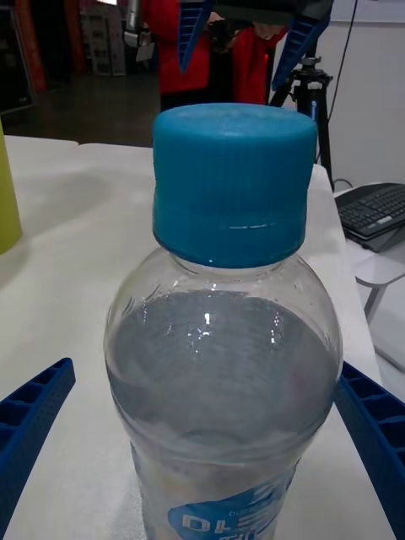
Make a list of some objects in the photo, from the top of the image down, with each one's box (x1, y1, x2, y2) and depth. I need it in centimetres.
1. black tripod: [270, 44, 334, 190], 102.7 cm
2. black keyboard: [337, 183, 405, 239], 87.7 cm

